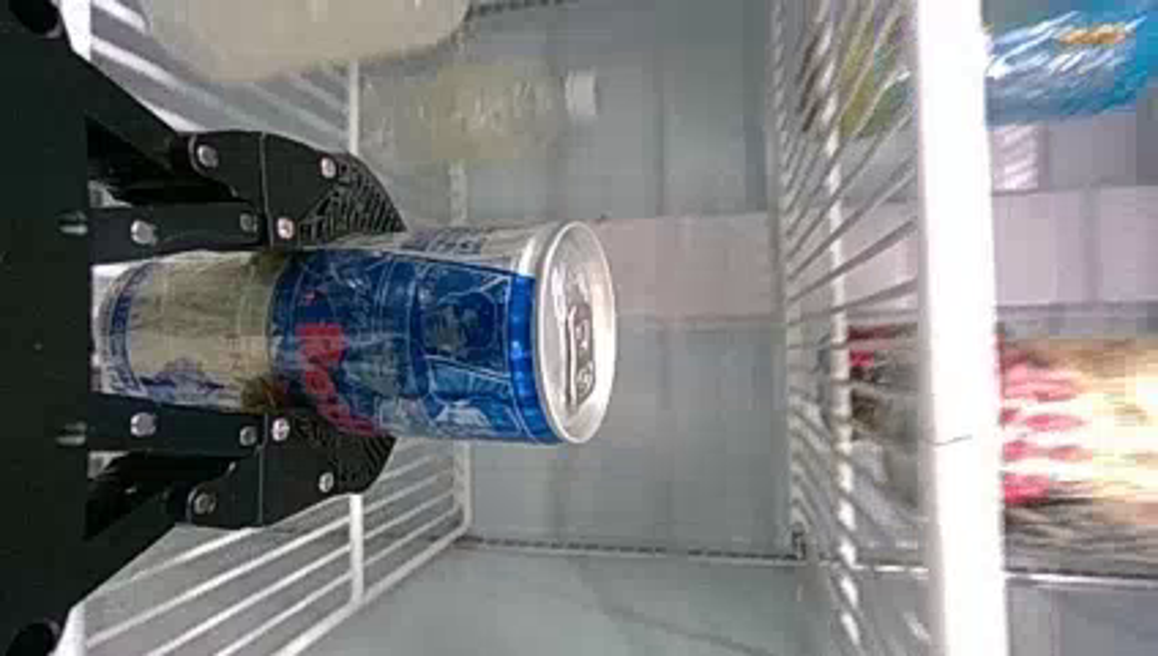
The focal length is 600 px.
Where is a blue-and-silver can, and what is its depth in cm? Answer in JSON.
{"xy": [432, 334], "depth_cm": 12.5}
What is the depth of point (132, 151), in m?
0.10
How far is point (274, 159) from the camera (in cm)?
13.0
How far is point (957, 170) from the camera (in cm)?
14.0
